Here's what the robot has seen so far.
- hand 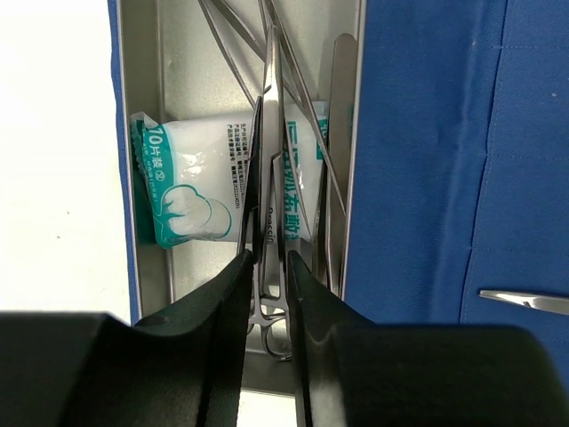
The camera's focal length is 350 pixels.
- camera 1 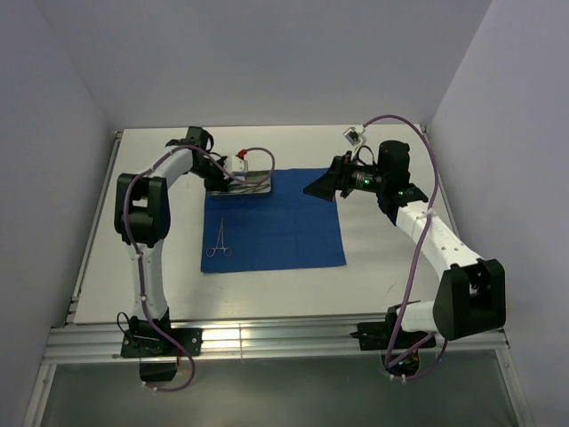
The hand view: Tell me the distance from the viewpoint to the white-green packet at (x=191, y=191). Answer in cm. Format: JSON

{"answer_cm": 14.0}

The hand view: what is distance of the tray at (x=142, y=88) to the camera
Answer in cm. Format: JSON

{"answer_cm": 15.0}

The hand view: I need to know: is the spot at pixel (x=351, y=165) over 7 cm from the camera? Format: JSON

{"answer": true}

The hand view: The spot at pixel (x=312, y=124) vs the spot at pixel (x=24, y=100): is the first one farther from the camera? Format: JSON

{"answer": false}

